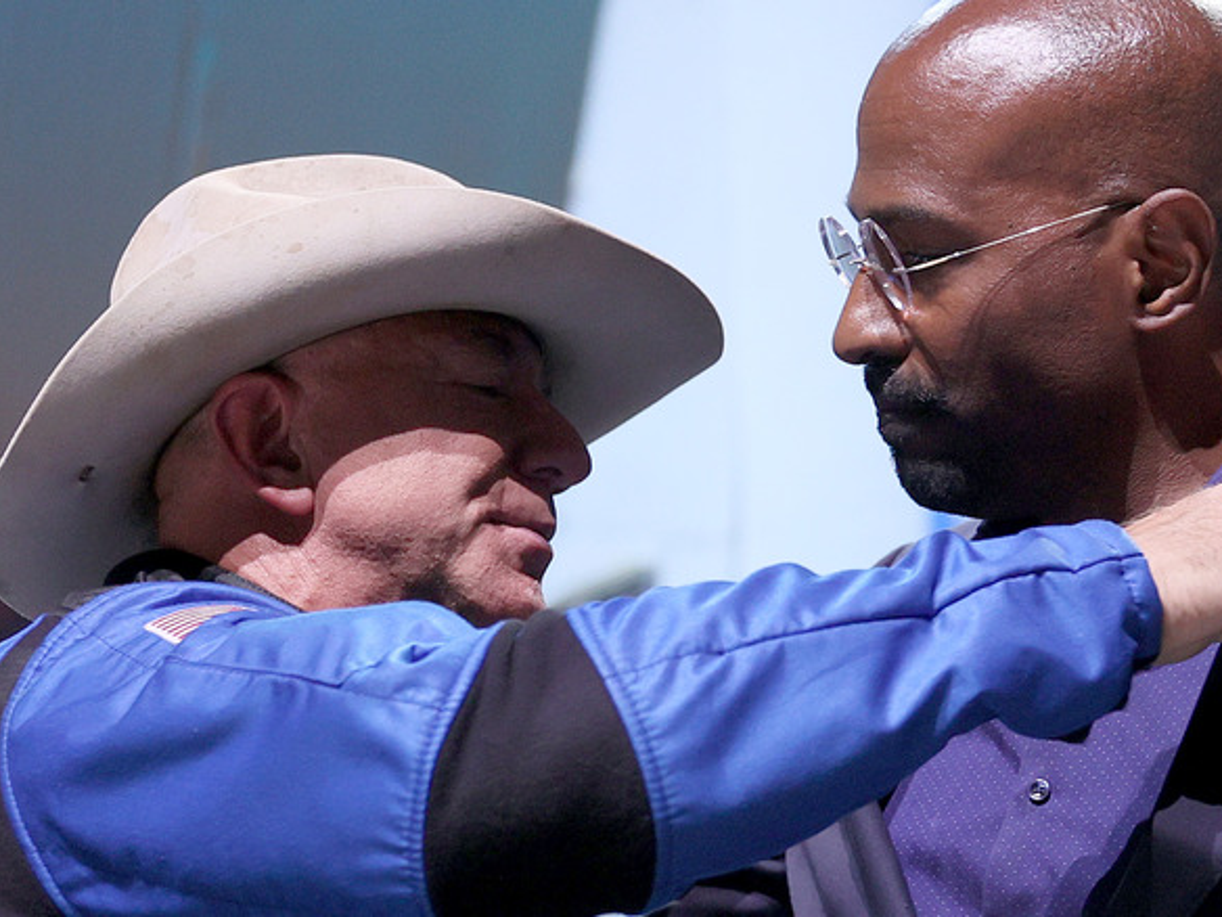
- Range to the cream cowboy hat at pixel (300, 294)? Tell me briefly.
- 1.23 meters from the camera.
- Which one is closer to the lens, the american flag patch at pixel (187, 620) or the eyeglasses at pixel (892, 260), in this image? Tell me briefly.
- the american flag patch
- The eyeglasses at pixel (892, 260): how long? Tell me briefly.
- I'd put the eyeglasses at pixel (892, 260) at 0.15 meters.
